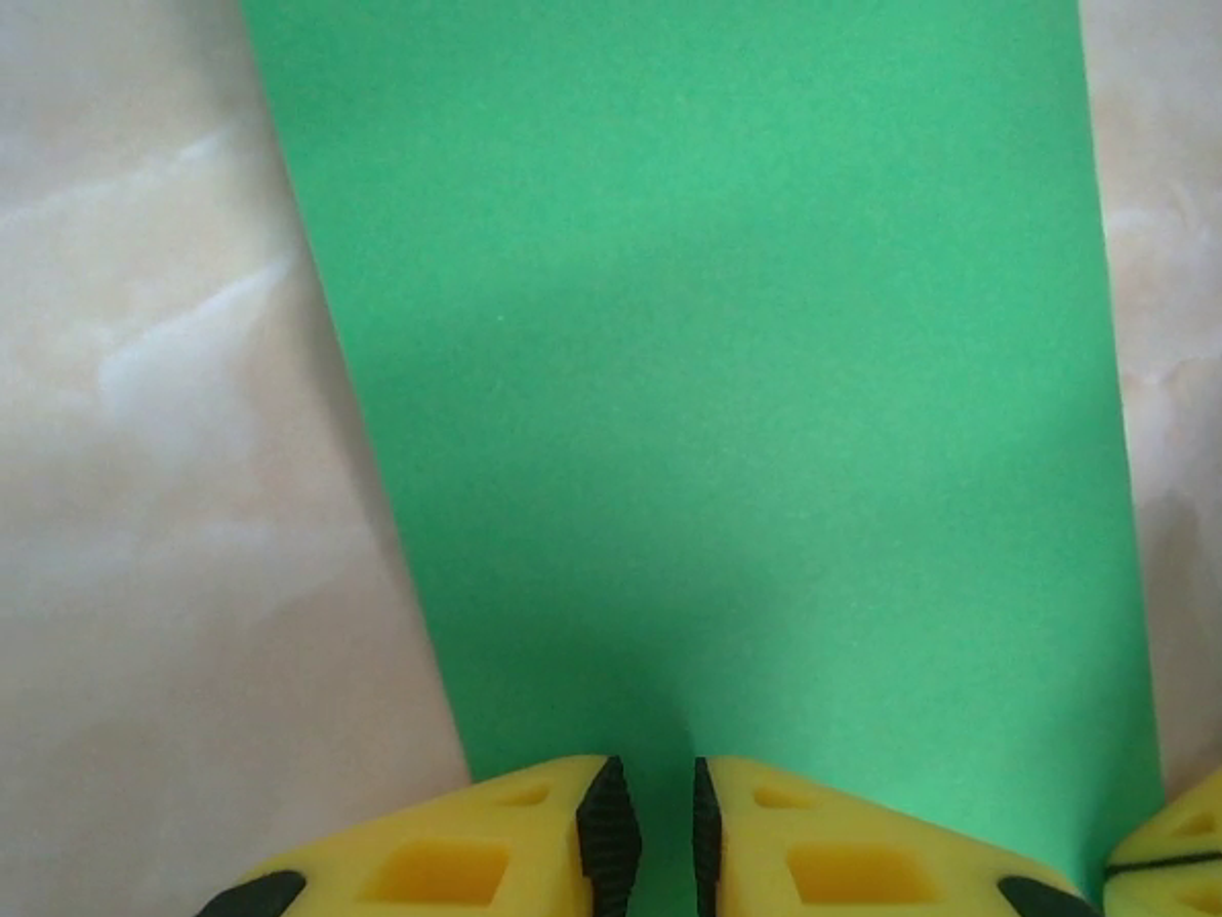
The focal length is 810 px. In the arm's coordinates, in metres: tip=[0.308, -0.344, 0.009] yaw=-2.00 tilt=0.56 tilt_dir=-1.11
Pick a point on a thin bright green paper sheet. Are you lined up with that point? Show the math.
Thin bright green paper sheet: at (718, 296)
Going straight down, the gripper lands at: (649, 793)
Offset right in the image: about 0.007 m
Offset up in the image: about 0.058 m
Image right, in the arm's axes = (cos(yaw), sin(yaw)) = (cos(-2.00), sin(-2.00)) = (-0.416, -0.909)
Image up, in the arm's axes = (-sin(yaw), cos(yaw)) = (0.909, -0.416)
Move = offset right * image right + offset up * image up = 0.007 * (-0.416, -0.909) + 0.058 * (0.909, -0.416) = (0.050, -0.030) m
Target = tip + move = (0.308, -0.344) + (0.050, -0.030) = (0.358, -0.374) m
Length of the move = sqrt(0.050^2 + (-0.030)^2) = 0.058 m
Lined up (within 0.02 m)? 0.058 >= 0.02, so no
